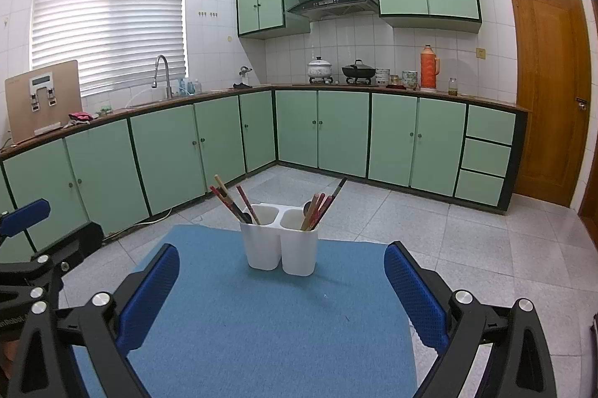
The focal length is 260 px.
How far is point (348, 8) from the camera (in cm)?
183.5
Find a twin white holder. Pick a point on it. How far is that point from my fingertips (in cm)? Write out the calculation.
Where the fingertips would meet: pixel (283, 241), depth ≈ 12.9 cm
Twin white holder: pixel (277, 240), depth ≈ 46.9 cm
Forward = object depth − fingertip depth = 46.9 − 12.9 = 34.0 cm
Right of the fingertips ≈ -0.8 cm
Down from the fingertips ≈ 9.3 cm
Total distance = √(forward² + right² + down²) = √(34.0² + (-0.8)² + 9.3²) = 35.3 cm
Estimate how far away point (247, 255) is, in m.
0.506
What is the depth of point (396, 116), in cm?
168.1
